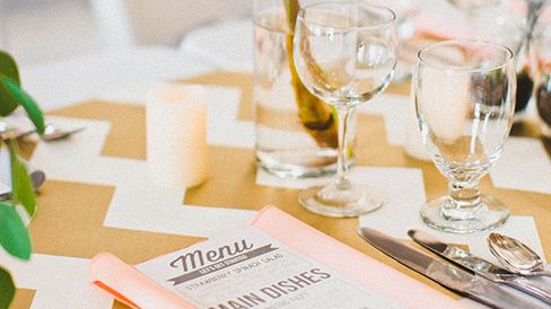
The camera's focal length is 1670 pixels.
Less than 80 centimetres from the camera: is that where the drinking glass at [343, 82] is?
No.
Less than 98 centimetres from the camera: is that where the spot at pixel [273, 8] is?
No.
Less than 200 centimetres from the camera: is that where the spot at pixel [63, 263] is?
Yes.
Less than 300 centimetres from the camera: is that where the glass vase at [274, 68] is?
Yes.
Less than 200 centimetres from the camera: is that where the silver knife at [491, 294] is?
Yes.
Less than 200 centimetres from the camera: is that where the spot at pixel [147, 283] is?
Yes.
In three-dimensional space, how far apart are the silver knife at [491, 294] and the drinking glass at [343, 82]? No need to be exact. Spell it out.
Twenty-three centimetres.
Find the depth of the spot at pixel [382, 199]. No need to be exact. Spell it out.
One hundred thirty-two centimetres.
